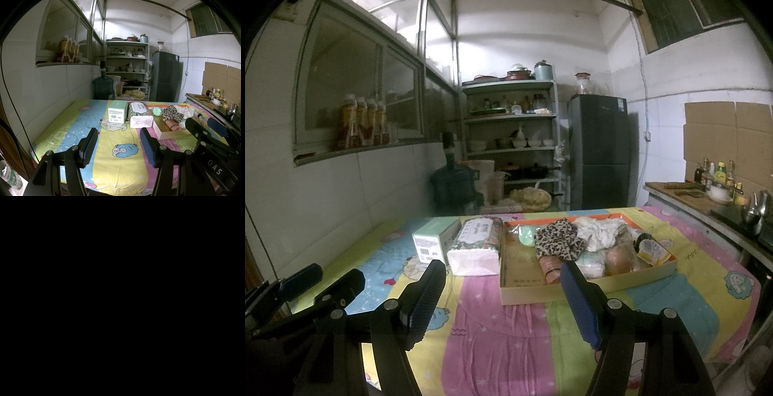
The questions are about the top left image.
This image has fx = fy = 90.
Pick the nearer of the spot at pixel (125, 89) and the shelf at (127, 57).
The shelf at (127, 57).
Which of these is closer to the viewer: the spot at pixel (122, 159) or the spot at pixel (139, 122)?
The spot at pixel (122, 159).
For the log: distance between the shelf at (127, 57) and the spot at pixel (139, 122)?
Approximately 1.911m.
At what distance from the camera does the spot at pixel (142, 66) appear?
Approximately 2.176m.
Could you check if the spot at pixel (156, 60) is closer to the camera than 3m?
Yes.
